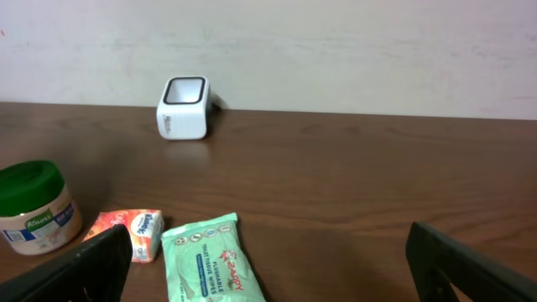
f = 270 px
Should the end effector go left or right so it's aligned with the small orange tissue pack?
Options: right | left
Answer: left
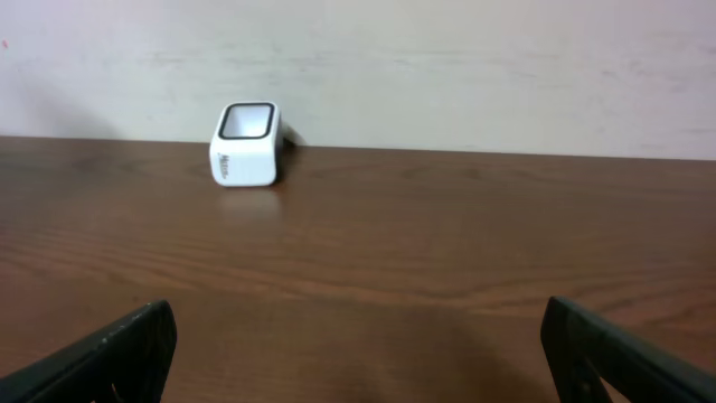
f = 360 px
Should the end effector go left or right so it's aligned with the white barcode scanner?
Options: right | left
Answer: left
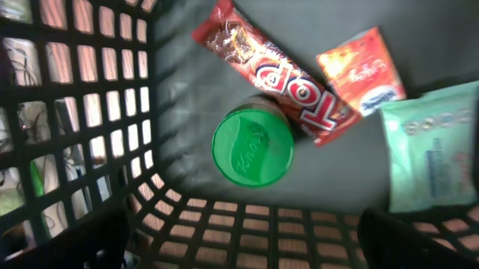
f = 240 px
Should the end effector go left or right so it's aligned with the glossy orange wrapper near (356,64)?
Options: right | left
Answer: right
